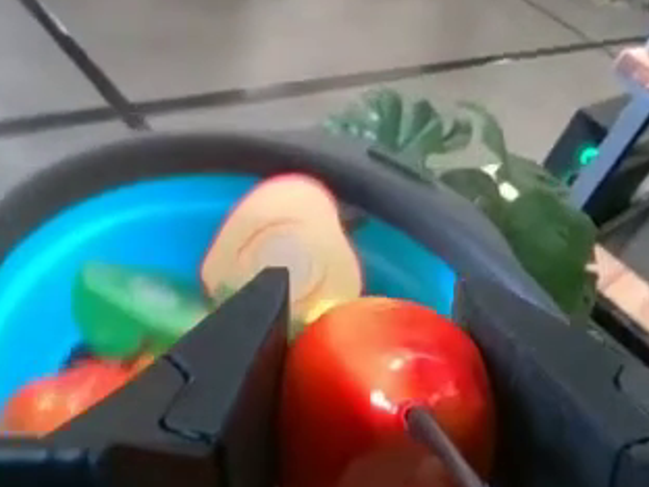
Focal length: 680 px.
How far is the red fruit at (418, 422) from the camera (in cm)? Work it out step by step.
Real span ~ 2.7 cm
Endpoints: (279, 422), (494, 422)
Span in pixels = 494 - 279 = 215 px
Distance from the camera = focal length * real span / span in pixels = 680 * 2.7 / 215 = 8.5 cm
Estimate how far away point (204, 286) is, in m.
0.24
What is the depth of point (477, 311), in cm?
9.2
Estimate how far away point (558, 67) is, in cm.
391.4
